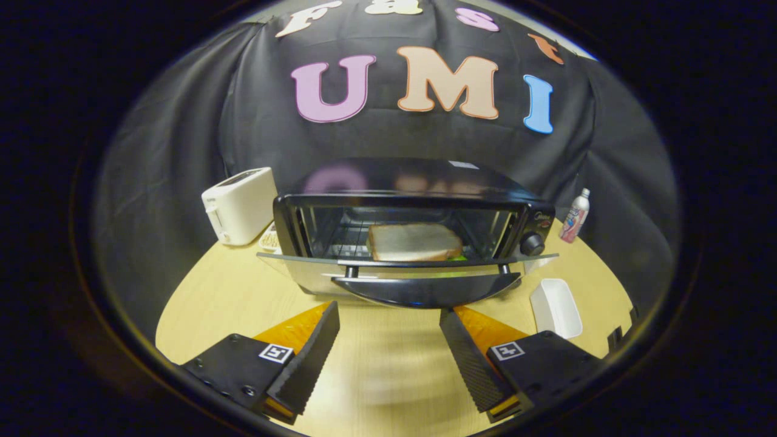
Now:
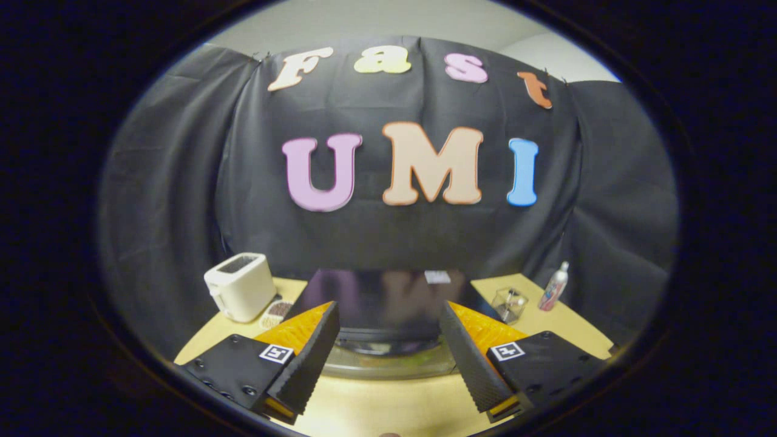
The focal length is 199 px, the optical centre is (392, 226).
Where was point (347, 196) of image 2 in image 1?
[360, 106]
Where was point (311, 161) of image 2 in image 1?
[322, 79]
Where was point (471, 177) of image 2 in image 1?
[488, 97]
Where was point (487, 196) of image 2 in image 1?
[504, 116]
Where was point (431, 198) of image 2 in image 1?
[447, 108]
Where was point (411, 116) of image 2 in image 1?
[425, 44]
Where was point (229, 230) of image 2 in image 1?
[233, 158]
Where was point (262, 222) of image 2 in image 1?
[268, 144]
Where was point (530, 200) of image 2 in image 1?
[546, 129]
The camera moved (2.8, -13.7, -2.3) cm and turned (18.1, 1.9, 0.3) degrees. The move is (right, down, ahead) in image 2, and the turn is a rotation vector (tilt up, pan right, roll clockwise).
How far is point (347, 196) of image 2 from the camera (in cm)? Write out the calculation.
In image 1: (360, 106)
Lens distortion: too large to triangulate
Depth by eye ≈ 65.3 cm
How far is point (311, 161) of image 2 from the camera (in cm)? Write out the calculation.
In image 1: (322, 79)
Lens distortion: too large to triangulate
Depth by eye ≈ 61.9 cm
